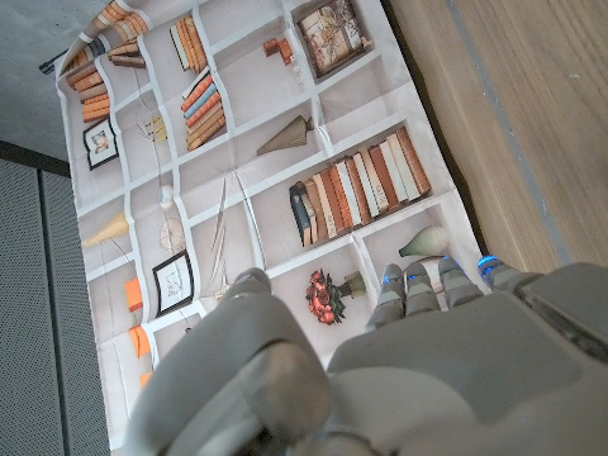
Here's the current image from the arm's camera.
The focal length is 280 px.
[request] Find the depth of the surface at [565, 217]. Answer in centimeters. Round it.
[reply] 20cm
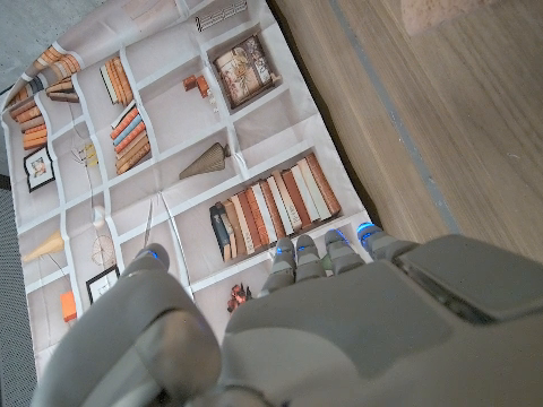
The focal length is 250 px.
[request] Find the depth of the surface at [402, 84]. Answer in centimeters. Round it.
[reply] 27cm
